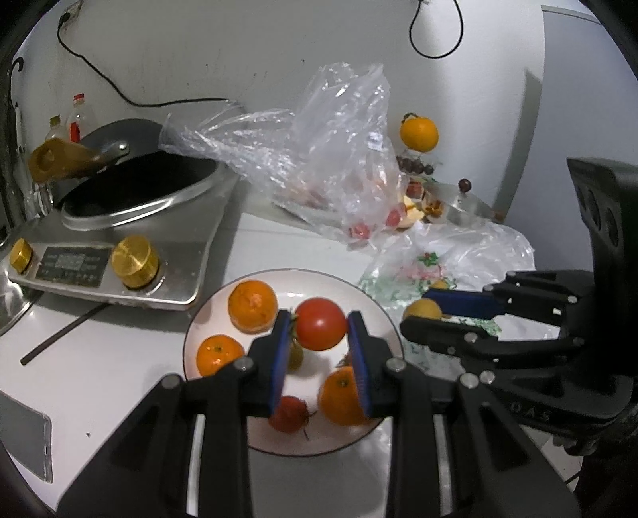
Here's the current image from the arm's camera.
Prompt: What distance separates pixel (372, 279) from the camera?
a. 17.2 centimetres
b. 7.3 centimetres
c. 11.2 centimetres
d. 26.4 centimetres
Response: d

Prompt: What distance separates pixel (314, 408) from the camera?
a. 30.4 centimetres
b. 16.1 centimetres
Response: b

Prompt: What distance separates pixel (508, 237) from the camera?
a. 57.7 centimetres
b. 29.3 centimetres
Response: b

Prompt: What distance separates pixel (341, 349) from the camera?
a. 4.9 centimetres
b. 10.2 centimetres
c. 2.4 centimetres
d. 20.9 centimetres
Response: d

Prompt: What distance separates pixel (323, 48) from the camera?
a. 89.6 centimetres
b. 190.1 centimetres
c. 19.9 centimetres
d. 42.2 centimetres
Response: d

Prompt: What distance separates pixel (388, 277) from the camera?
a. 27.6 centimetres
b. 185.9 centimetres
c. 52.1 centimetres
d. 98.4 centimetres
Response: a

